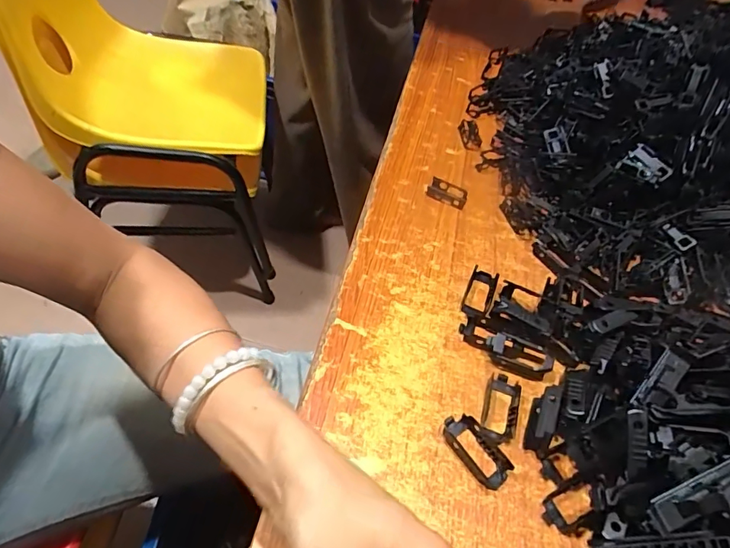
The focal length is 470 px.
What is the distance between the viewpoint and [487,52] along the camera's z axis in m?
0.66

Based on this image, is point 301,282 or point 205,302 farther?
point 301,282

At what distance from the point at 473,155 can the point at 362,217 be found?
0.17 m

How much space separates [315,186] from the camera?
107.6 cm

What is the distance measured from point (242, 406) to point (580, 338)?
262mm

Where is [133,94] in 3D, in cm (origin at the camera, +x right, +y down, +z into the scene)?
(-40.3, -31.2, 82.0)

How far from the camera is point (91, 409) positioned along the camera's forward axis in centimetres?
39.5

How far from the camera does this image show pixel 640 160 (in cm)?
44.0

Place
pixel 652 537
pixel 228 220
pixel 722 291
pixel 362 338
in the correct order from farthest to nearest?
pixel 228 220 → pixel 722 291 → pixel 362 338 → pixel 652 537

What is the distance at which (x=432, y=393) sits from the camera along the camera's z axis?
13.46 inches

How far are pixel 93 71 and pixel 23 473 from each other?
27.39 inches

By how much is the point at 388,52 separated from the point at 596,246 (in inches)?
16.50

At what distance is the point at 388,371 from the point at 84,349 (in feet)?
0.94

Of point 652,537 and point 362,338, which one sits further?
point 362,338

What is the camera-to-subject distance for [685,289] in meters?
0.42

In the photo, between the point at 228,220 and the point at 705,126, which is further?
the point at 228,220

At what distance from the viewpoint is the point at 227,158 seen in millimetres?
756

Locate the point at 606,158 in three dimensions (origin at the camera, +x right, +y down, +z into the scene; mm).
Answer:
(232, -110, 451)

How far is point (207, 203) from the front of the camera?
819 millimetres

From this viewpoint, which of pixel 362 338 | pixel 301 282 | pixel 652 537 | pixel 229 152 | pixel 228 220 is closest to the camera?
pixel 652 537

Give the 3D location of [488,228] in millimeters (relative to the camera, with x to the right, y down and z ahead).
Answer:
(120, -45, 457)

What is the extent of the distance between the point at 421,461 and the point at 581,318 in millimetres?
171

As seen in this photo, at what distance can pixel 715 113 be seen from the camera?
1.426 feet
